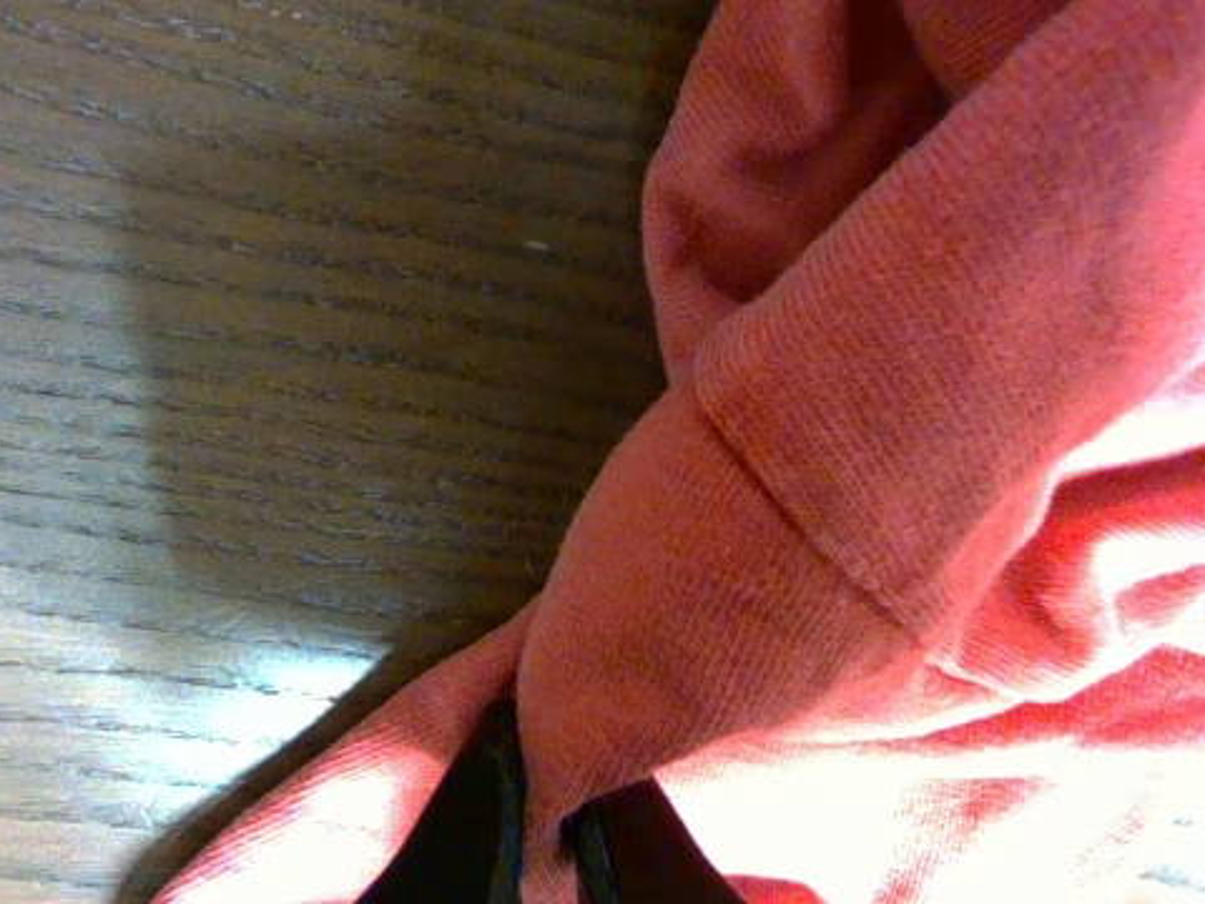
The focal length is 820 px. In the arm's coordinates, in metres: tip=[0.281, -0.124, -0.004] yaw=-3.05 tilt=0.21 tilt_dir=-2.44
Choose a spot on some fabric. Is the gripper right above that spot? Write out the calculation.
Fabric: at (935, 611)
Going straight down, the gripper lands at: (529, 698)
Error right in the picture ≈ 0.039 m
Error up in the picture ≈ 0.022 m
Picture right, in the arm's axes = (cos(yaw), sin(yaw)) = (cos(-3.05), sin(-3.05)) = (-0.996, -0.091)
Picture up, in the arm's axes = (-sin(yaw), cos(yaw)) = (0.091, -0.996)
Move = error right · picture right + error up · picture up = 0.039 · (-0.996, -0.091) + 0.022 · (0.091, -0.996) = (-0.037, -0.025) m
Goal = tip + move = (0.281, -0.124) + (-0.037, -0.025) = (0.244, -0.149) m
Length of the move = √((-0.037)² + (-0.025)²) = 0.045 m
Lined up (within 0.02 m)? 0.045 ≥ 0.02, so no
